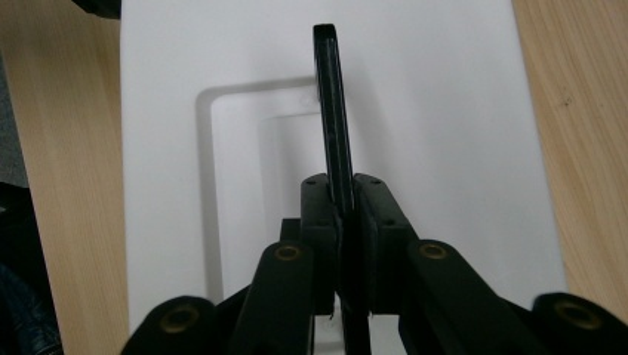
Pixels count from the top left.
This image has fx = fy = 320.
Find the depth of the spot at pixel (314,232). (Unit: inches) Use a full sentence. Along the camera's viewing axis, the spot at pixel (314,232) is 3.0 in out.
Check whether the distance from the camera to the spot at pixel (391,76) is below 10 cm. no
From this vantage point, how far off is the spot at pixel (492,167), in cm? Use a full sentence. Relative to the camera, the spot at pixel (492,167) sits at a depth of 13.1 cm.
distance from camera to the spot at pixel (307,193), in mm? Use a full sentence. In camera coordinates, the spot at pixel (307,193) has a depth of 94 mm.
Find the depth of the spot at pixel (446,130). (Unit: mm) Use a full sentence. In this image, the depth of the spot at pixel (446,130) is roughly 146 mm.
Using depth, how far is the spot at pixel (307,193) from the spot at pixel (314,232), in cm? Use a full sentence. The 3D distance between the spot at pixel (307,193) and the spot at pixel (314,232) comes to 2.1 cm.
